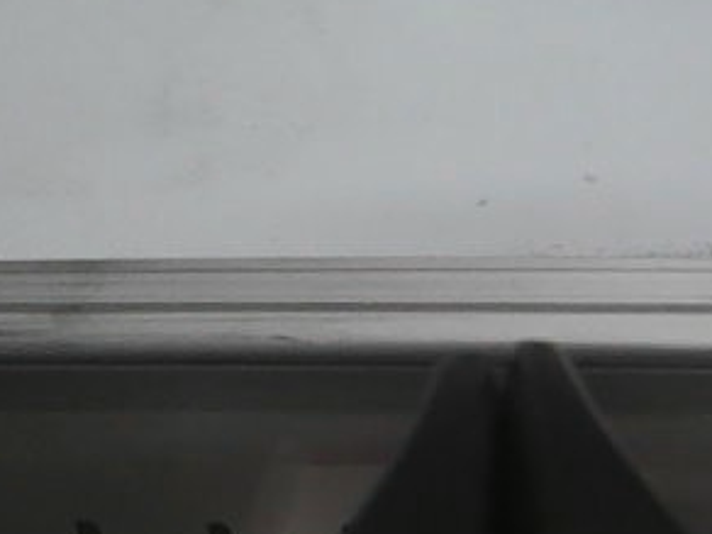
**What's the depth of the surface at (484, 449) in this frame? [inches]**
~3.7 inches

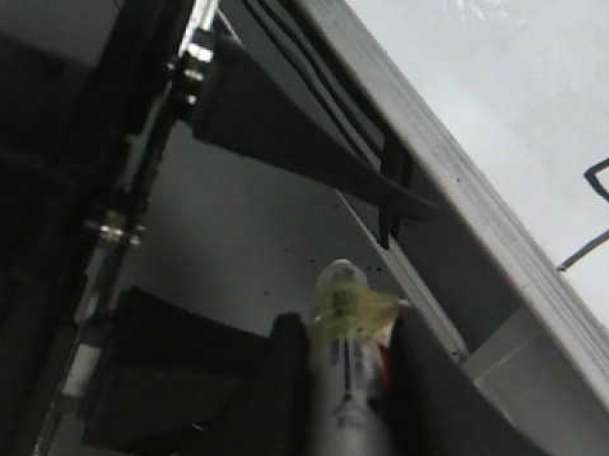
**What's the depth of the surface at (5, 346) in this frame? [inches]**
~5.6 inches

